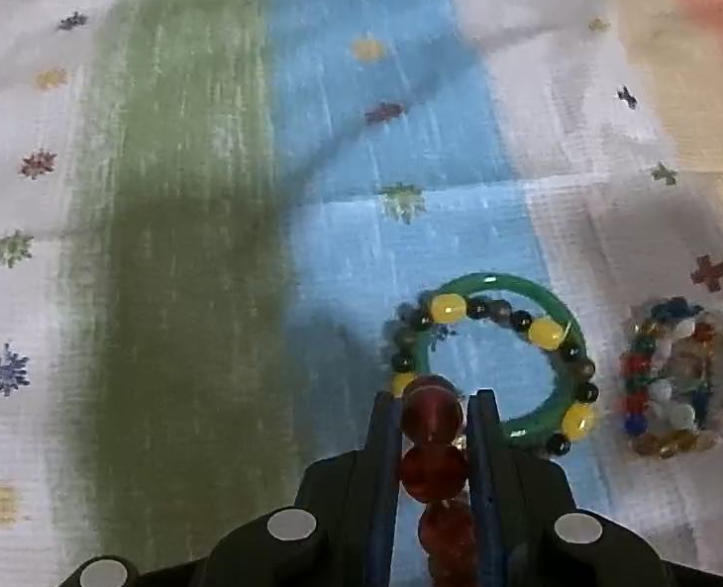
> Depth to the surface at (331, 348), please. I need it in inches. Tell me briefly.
Along the camera's viewing axis, the surface at (331, 348) is 9.8in out.
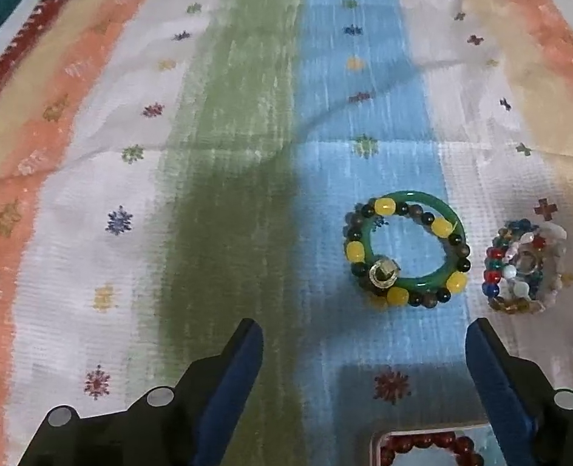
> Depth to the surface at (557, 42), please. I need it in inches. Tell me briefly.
Along the camera's viewing axis, the surface at (557, 42) is 14.2in out.
